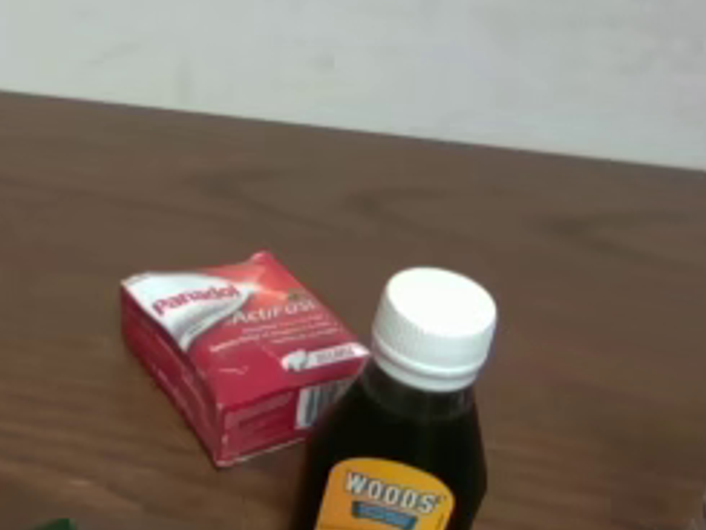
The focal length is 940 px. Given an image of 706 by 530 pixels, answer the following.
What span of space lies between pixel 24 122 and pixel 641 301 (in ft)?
1.19

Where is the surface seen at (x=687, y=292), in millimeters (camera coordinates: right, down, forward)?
(163, 13, 513)

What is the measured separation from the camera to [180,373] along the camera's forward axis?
0.35 metres

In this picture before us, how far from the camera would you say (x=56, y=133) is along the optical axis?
0.55 m

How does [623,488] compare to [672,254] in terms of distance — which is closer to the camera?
[623,488]

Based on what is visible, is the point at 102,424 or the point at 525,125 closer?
the point at 102,424

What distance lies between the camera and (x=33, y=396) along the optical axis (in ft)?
1.16

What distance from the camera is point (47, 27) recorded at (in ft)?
1.86

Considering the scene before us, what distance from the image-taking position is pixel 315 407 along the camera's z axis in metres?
0.35

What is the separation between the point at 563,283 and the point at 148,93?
282 mm

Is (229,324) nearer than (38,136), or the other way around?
(229,324)

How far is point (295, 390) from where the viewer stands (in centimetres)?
34.0

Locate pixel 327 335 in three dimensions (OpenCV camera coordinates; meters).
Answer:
(-0.011, 0.027, 0.363)

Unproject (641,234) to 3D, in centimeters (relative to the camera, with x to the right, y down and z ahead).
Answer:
(15.5, -1.7, 56.2)

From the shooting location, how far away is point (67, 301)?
0.41 meters

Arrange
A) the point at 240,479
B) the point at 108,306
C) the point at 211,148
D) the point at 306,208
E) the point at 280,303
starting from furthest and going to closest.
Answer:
the point at 211,148 > the point at 306,208 > the point at 108,306 > the point at 280,303 > the point at 240,479

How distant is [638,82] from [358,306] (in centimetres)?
27.1

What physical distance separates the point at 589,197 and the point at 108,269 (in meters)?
0.30

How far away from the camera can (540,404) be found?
411 millimetres

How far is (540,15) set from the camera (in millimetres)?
587

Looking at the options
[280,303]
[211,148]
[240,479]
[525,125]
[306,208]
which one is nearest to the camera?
[240,479]

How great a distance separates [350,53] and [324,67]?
0.059 ft

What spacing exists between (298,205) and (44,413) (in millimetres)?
217
